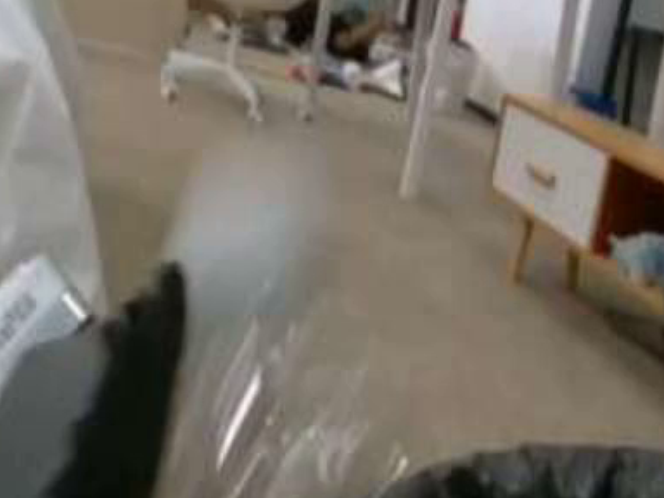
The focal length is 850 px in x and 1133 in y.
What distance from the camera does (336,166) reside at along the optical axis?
10.105ft

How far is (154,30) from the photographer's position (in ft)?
13.40

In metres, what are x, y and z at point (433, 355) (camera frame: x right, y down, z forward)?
(0.218, 0.169, 1.783)

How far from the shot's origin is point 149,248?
76.33 inches

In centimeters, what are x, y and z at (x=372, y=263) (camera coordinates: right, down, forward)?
(11.2, 3.0, 224.1)

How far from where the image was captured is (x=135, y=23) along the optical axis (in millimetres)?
4044

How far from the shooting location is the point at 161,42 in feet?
13.46

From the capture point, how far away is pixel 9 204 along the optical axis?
0.66 meters

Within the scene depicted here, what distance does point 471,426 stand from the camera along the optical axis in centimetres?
154.8

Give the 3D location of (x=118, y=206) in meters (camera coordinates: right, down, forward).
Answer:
(-0.535, -0.079, 2.174)

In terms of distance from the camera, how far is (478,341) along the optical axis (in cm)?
191.5

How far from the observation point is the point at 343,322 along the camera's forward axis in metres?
1.84
